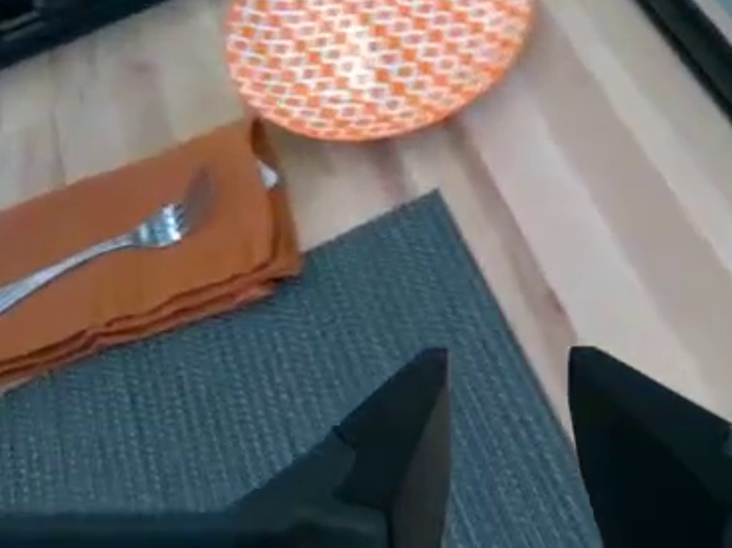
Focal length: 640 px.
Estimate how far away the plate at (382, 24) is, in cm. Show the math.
Actual size ≈ 21.0 cm
Edges: (228, 30), (529, 30)
Size in the image = 529 - 228 = 301 px
Distance from the camera = focal length × actual size / size in the image = 640 × 21.0 / 301 = 44.7 cm
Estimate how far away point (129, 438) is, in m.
0.36
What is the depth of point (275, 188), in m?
0.40
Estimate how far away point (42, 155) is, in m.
0.46
